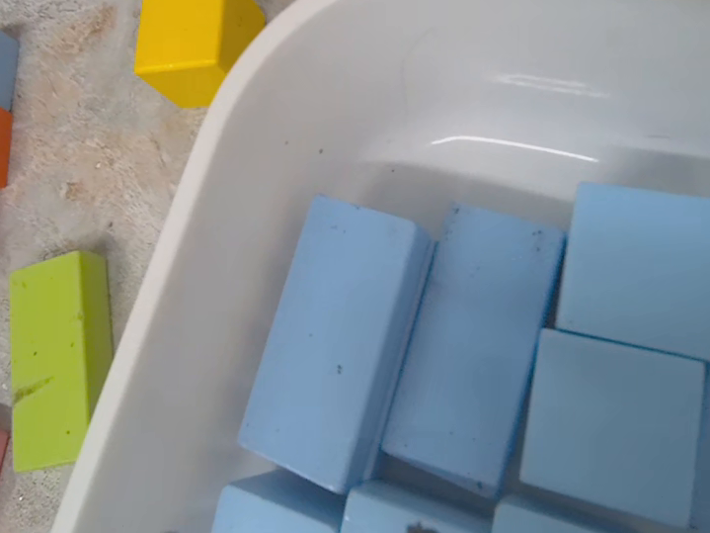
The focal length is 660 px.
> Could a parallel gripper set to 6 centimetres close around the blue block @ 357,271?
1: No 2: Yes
2
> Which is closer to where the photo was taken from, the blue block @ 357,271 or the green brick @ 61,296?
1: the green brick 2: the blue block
2
